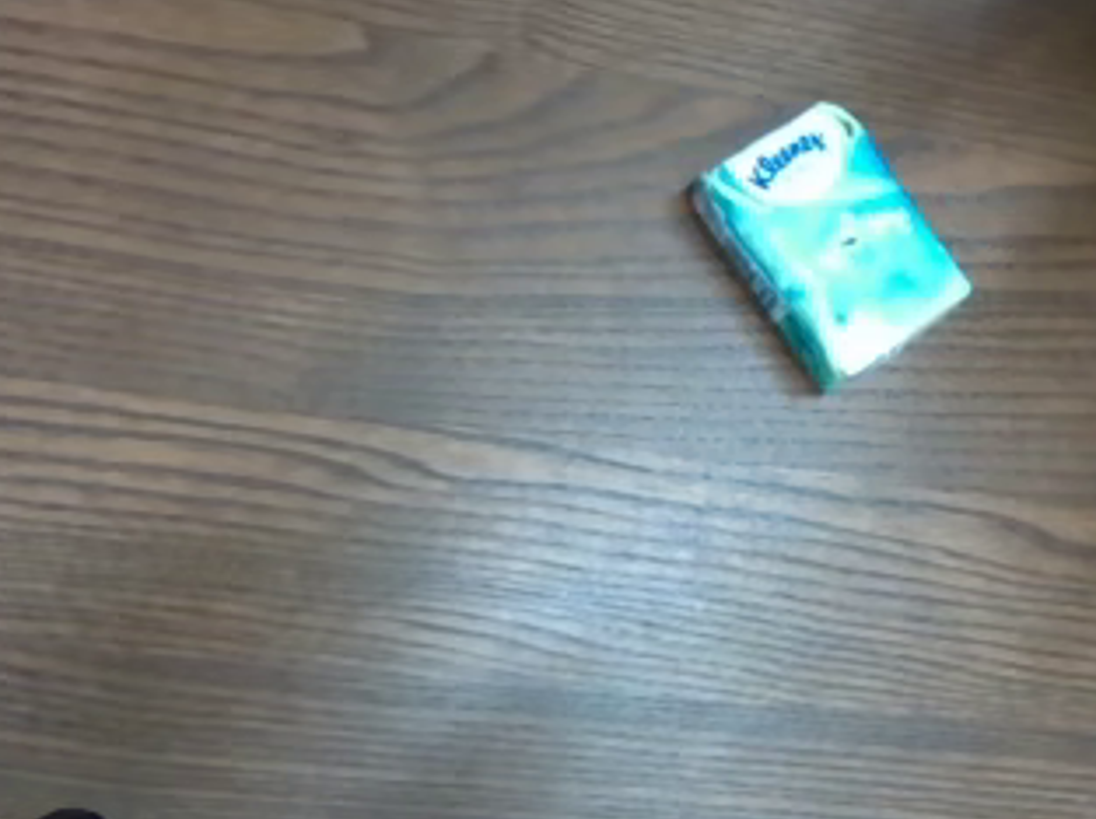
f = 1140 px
**Question:** To pick up the teal tissue pack at (845, 267), how wide is it across?
**Answer:** 5.6 centimeters

